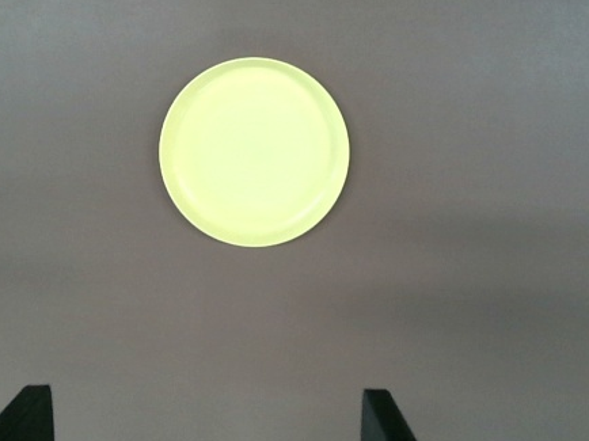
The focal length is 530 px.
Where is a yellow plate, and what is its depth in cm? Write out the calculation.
Location: (254, 144)
Edges: (187, 85), (321, 219)
Span in the image = sqrt((321 - 187)**2 + (219 - 85)**2) = 190 px
Real span ~ 18.7 cm
Distance from the camera = focal length * real span / span in the image = 530 * 18.7 / 190 = 52.2 cm
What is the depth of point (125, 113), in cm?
52.8
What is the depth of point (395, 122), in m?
0.516
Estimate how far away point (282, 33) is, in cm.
50.4
